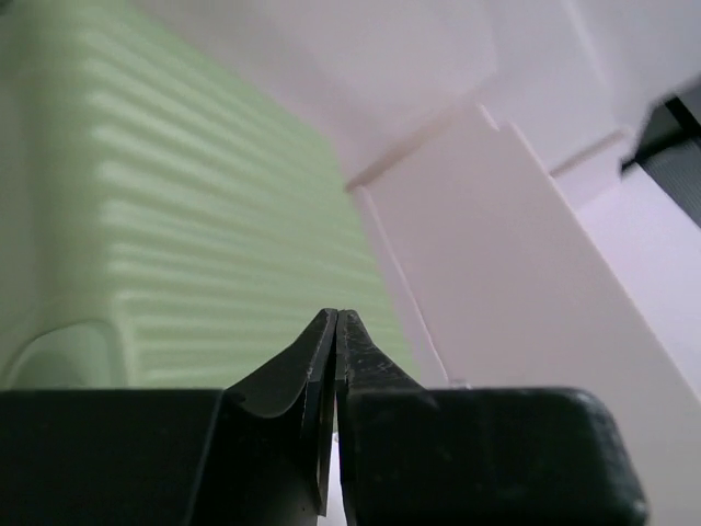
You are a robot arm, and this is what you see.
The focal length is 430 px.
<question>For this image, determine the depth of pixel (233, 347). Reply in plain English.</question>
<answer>Seen from the camera, pixel (233, 347) lies at a depth of 11.4 inches.</answer>
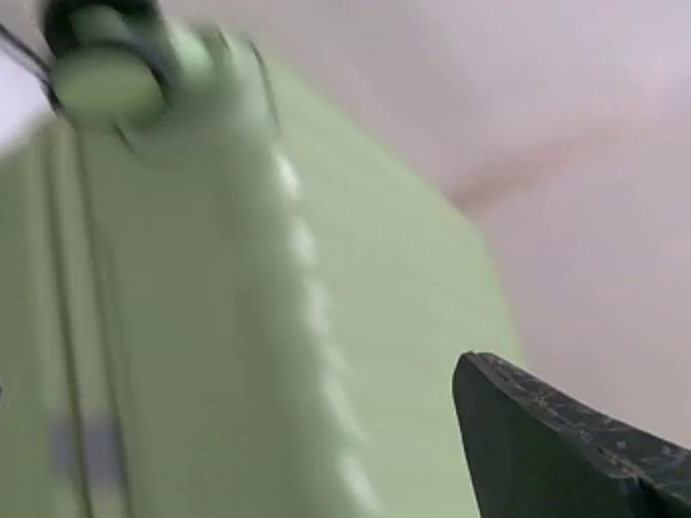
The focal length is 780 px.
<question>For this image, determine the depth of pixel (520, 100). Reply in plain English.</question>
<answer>Seen from the camera, pixel (520, 100) lies at a depth of 32.9 inches.</answer>
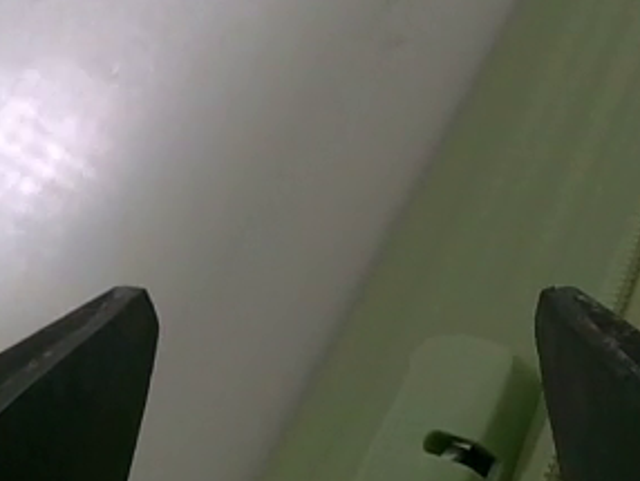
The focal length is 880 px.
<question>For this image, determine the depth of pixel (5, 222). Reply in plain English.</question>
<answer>Seen from the camera, pixel (5, 222) lies at a depth of 8.2 inches.</answer>
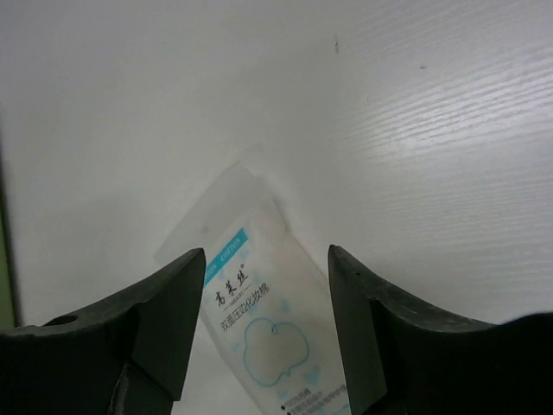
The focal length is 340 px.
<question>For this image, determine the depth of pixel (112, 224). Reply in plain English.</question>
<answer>Seen from the camera, pixel (112, 224) lies at a depth of 11.9 inches.</answer>
